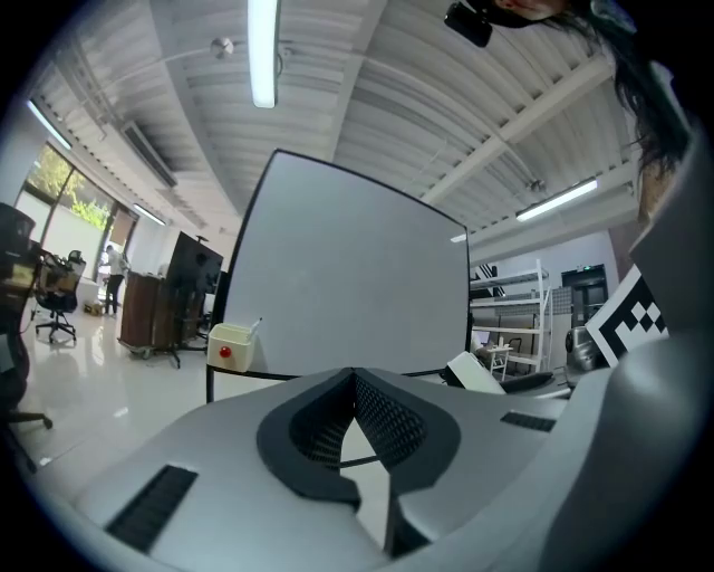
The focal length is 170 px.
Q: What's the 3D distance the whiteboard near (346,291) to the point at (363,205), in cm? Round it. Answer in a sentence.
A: Measured in 3D, the distance from the whiteboard near (346,291) to the point at (363,205) is 37 cm.
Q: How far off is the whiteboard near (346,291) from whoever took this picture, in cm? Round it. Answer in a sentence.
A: From the viewpoint of this photo, the whiteboard near (346,291) is 60 cm away.
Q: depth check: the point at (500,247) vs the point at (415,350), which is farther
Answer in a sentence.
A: Of the point at (500,247) and the point at (415,350), the more distant from the viewpoint is the point at (500,247).
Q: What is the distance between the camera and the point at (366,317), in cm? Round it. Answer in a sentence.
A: Relative to the camera, the point at (366,317) sits at a depth of 62 cm.
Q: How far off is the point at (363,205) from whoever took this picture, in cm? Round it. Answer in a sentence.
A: The distance between the lens and the point at (363,205) is 67 cm.
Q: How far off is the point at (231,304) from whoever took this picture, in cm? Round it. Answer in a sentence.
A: The point at (231,304) sits 45 cm from the camera.
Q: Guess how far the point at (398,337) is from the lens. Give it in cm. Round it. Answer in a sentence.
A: From the viewpoint of this photo, the point at (398,337) is 66 cm away.
